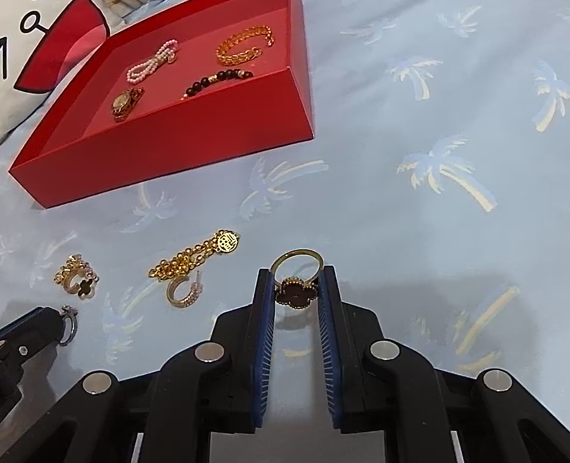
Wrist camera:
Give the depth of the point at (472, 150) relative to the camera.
approximately 0.17 metres
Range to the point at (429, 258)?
approximately 0.15 metres
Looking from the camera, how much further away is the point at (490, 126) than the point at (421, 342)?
approximately 0.05 metres
